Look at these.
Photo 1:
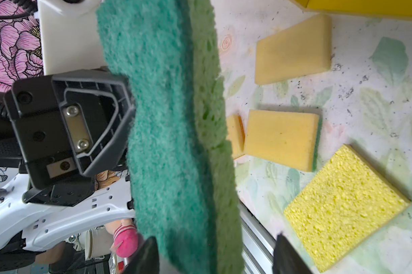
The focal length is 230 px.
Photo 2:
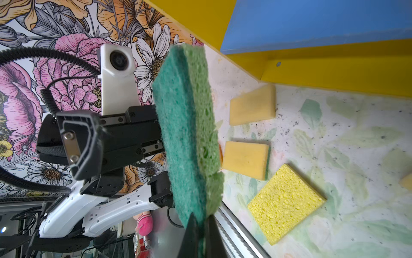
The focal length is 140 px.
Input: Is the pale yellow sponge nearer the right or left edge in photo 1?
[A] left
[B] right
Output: [B]
